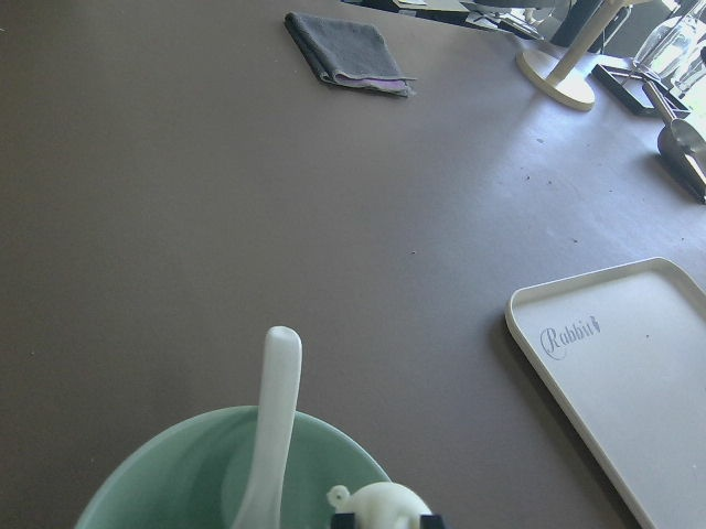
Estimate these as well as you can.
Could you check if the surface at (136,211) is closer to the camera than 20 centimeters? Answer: Nope.
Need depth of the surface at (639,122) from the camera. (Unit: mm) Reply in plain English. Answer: The camera sees the surface at (639,122) at a depth of 900 millimeters.
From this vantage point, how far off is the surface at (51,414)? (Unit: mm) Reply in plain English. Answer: From the lens, the surface at (51,414) is about 239 millimeters away.
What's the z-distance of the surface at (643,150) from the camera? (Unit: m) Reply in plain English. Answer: From the lens, the surface at (643,150) is about 0.816 meters away.
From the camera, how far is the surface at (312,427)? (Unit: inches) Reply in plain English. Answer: The estimated depth of the surface at (312,427) from the camera is 9.1 inches.
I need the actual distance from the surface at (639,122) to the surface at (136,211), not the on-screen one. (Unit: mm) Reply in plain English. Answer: Going straight from the surface at (639,122) to the surface at (136,211) covers 885 millimeters.
